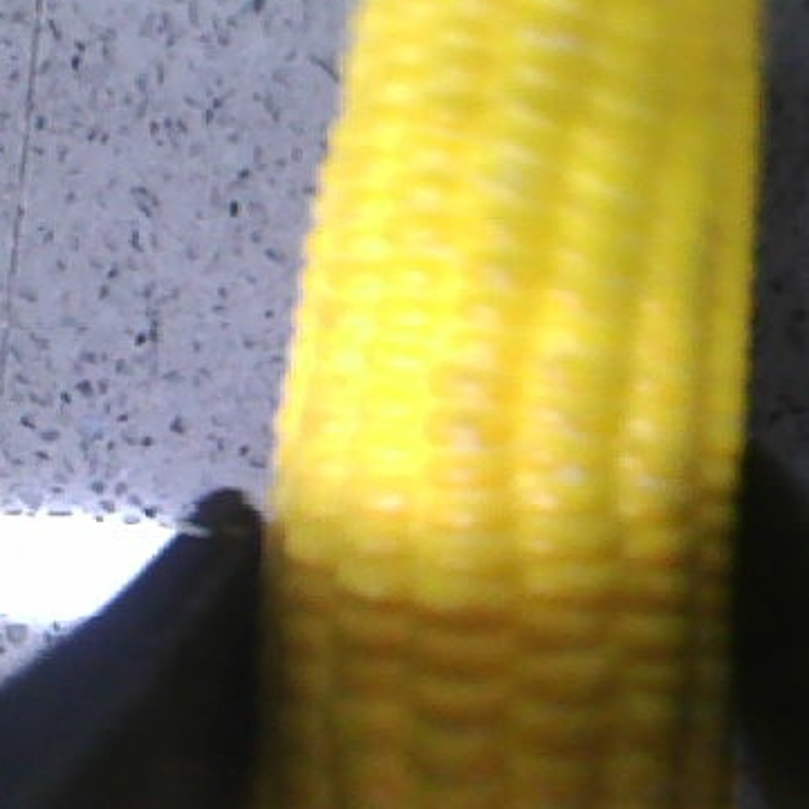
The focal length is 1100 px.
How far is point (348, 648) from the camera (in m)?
0.10
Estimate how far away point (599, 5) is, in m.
0.10
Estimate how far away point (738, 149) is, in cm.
10.8
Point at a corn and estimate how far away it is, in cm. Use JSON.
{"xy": [514, 411], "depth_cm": 9.6}
